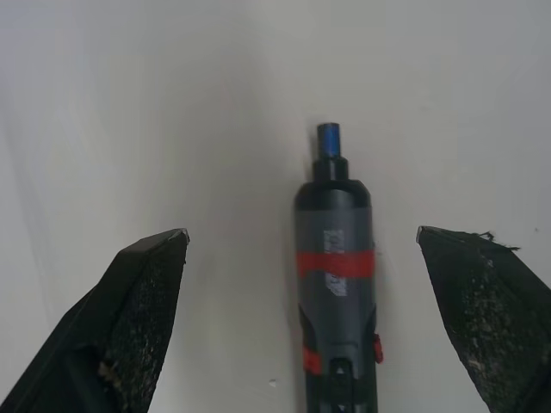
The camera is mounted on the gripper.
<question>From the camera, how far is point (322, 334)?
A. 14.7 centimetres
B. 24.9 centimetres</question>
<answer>A</answer>
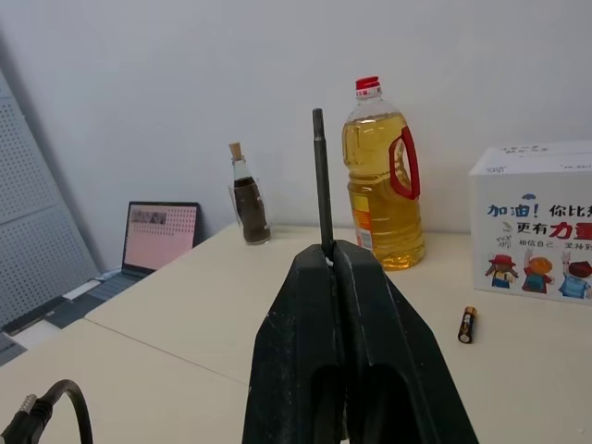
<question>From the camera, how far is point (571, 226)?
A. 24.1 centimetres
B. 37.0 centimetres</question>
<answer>B</answer>
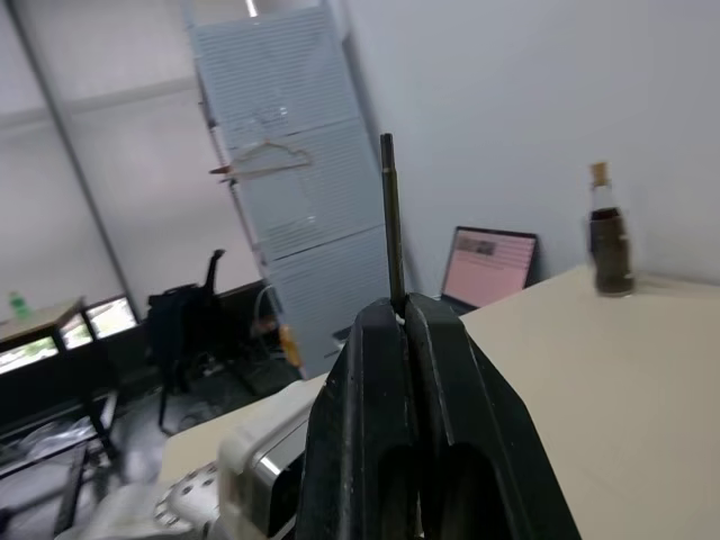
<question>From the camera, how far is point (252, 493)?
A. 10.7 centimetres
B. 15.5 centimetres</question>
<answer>B</answer>
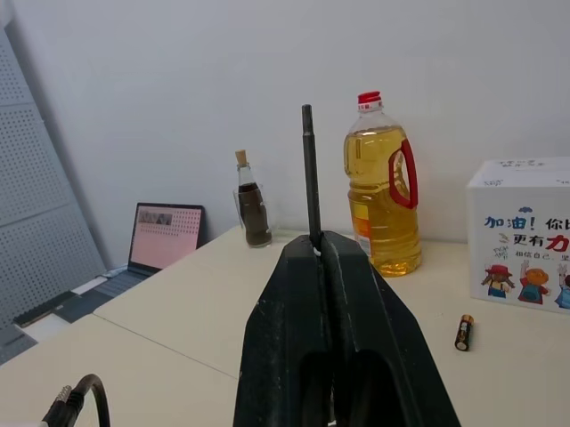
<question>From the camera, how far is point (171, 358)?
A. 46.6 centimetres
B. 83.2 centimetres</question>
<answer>A</answer>
